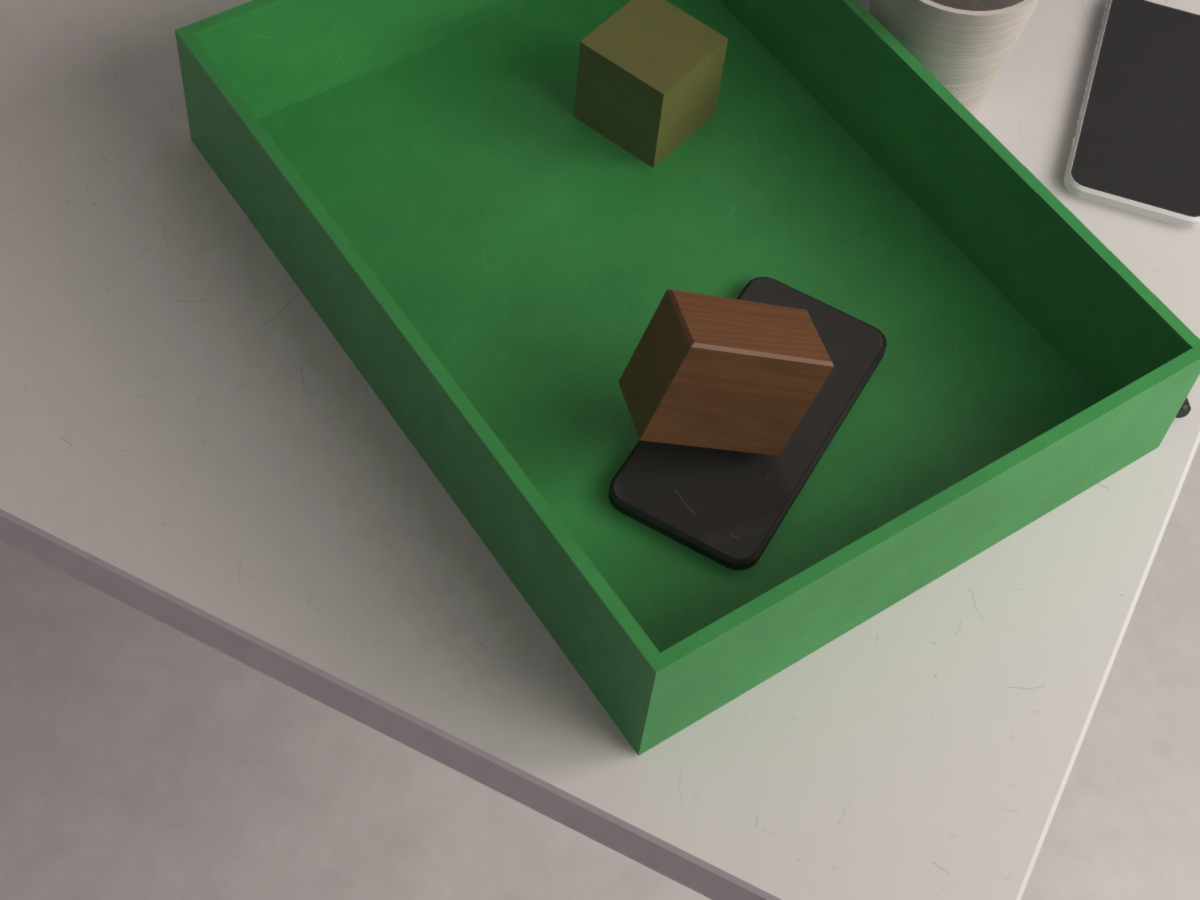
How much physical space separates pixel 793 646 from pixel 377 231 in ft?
0.984

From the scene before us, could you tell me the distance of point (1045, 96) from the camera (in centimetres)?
102.4

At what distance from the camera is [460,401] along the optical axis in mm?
791

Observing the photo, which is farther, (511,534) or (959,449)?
(959,449)

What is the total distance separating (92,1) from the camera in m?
1.011

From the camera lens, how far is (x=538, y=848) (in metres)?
1.481

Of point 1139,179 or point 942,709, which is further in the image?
point 1139,179

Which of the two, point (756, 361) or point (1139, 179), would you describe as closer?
point (756, 361)

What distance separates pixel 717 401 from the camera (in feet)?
2.694

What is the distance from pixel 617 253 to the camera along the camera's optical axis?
3.073ft

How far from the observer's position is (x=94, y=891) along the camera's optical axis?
1.435 meters

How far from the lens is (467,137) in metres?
0.972

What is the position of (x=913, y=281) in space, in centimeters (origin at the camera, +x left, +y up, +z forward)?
(-15.5, 8.3, 94.1)

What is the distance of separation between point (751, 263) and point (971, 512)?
0.644 feet

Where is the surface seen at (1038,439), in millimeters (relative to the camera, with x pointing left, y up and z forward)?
(-185, 4, 803)

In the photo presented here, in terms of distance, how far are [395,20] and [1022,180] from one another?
0.328 metres

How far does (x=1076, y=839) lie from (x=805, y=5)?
81.4 cm
